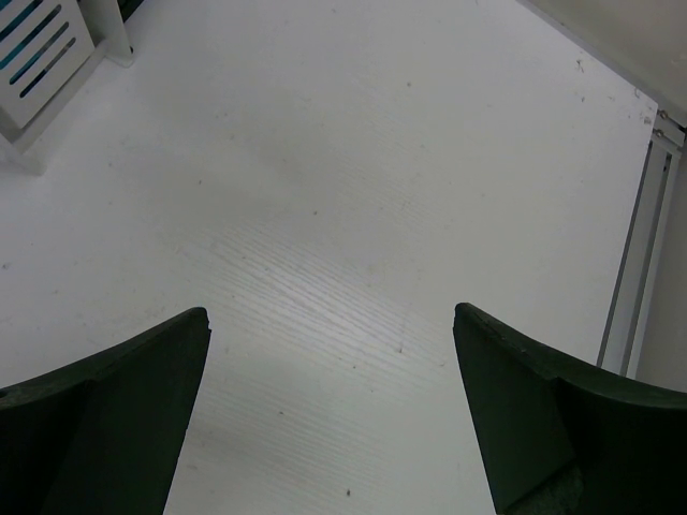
Input: Give me the direct distance from point x=542, y=122 to the white slatted containers at x=43, y=48. [cm]
Output: 40.8 cm
Input: How far from the camera would you say point x=362, y=377 is? [cm]
Output: 31.2 cm
Input: how far is it point x=405, y=150 to point x=245, y=19
[cm]
Output: 16.9 cm
Input: Hey, which is nearer the camera, the white slatted containers at x=43, y=48 or point x=155, y=464?
Output: Point x=155, y=464
Input: distance from camera to point x=127, y=407? [cm]
Output: 9.4 cm
